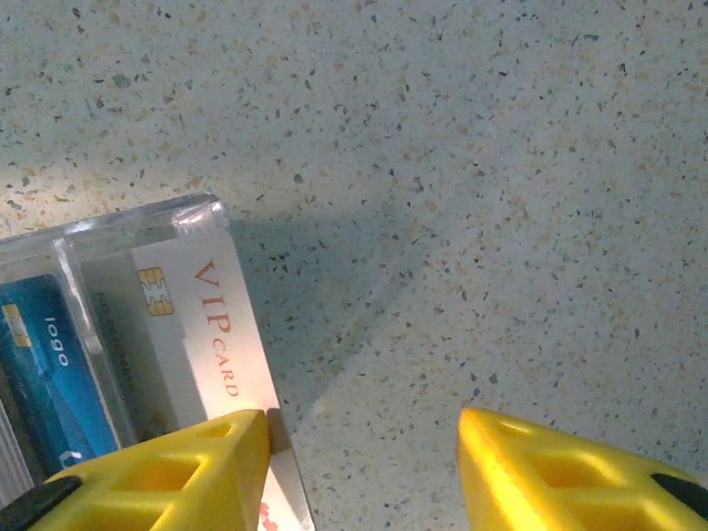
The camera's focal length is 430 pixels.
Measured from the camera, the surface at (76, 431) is 0.099 m away.
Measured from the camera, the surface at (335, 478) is 0.167 m away.
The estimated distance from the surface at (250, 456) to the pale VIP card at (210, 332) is 0.027 m.
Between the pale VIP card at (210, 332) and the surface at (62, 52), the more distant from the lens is the surface at (62, 52).
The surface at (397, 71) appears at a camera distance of 0.152 m.
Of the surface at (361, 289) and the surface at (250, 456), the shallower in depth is the surface at (250, 456).
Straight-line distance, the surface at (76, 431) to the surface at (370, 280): 0.098 m.
